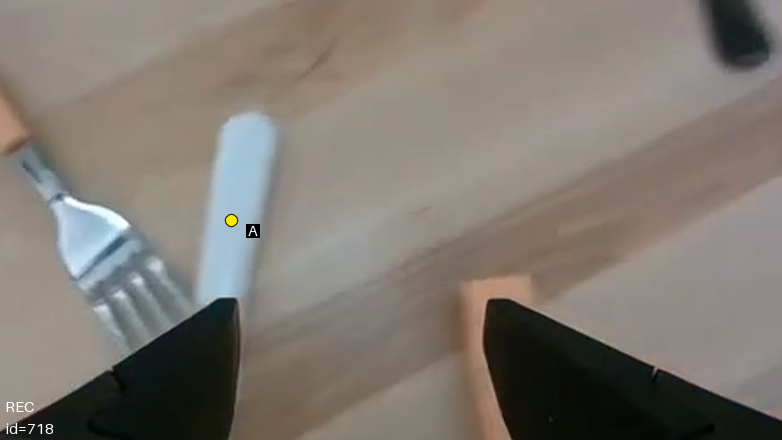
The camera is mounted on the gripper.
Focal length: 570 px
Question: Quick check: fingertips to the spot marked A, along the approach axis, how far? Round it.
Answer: That'd be 0.07 meters.

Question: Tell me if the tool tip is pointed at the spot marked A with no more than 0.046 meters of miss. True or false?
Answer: true

